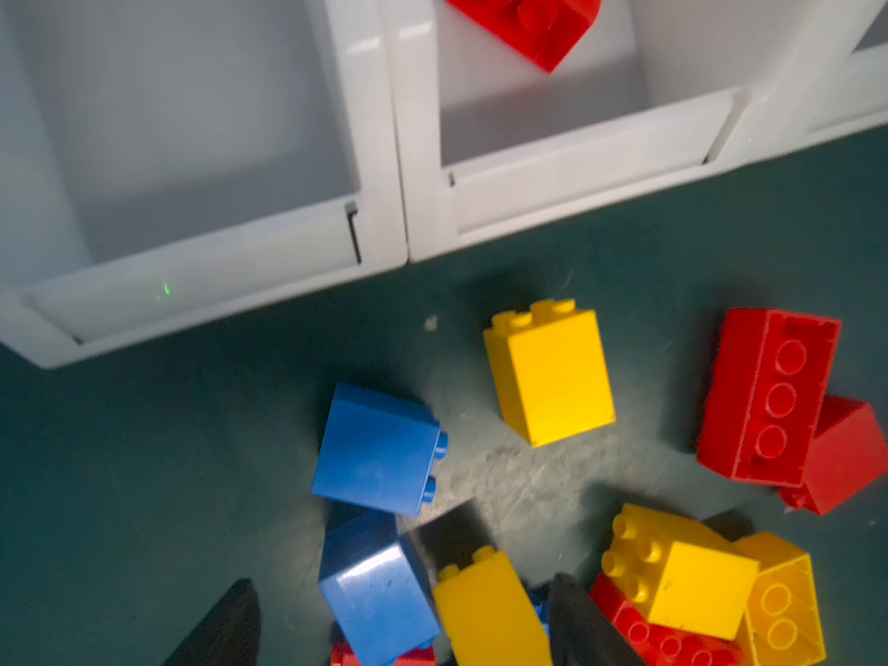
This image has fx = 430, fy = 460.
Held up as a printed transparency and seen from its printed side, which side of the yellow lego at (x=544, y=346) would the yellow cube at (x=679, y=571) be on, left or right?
Right

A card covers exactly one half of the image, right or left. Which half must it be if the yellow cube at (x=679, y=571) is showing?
Left

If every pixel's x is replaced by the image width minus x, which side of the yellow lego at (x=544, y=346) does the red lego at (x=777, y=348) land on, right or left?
Left

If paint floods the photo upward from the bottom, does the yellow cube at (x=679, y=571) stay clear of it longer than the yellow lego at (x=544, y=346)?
No

